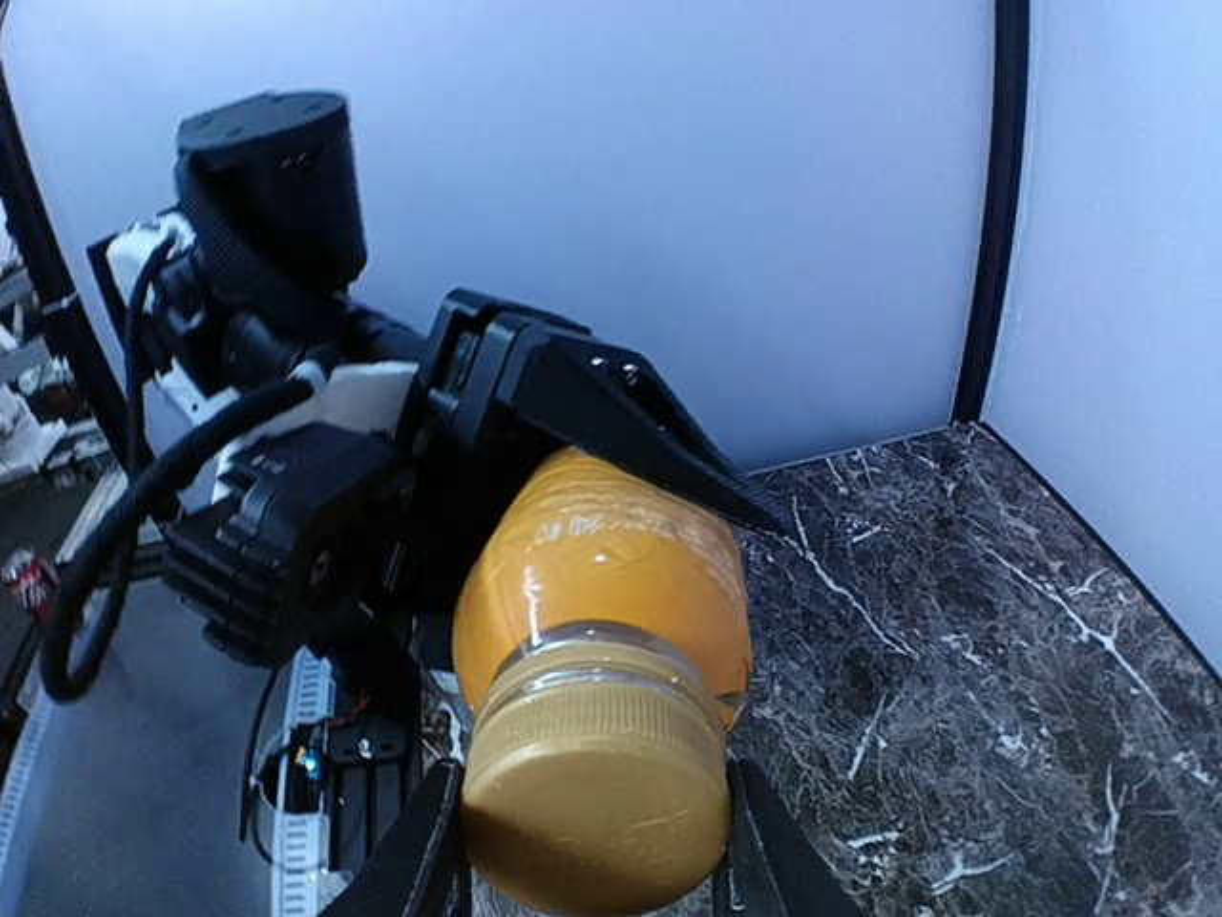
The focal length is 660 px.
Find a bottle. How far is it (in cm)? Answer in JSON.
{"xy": [604, 640], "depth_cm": 9.8}
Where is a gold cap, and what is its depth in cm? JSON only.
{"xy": [596, 793], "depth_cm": 7.6}
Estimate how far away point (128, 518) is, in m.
0.093
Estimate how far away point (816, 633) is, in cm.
53.9
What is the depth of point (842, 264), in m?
0.651
